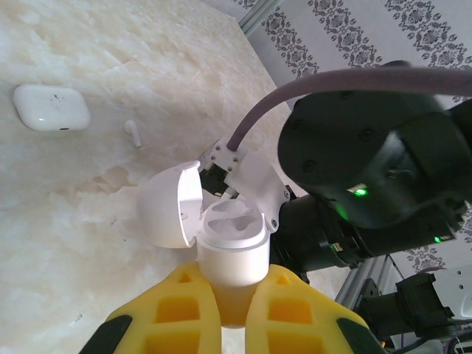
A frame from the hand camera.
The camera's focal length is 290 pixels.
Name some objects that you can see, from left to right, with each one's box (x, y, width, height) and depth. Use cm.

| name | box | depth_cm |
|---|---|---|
| white earbud case | [13, 84, 77, 47] | 24.8 |
| white earbud | [124, 120, 18, 28] | 33.3 |

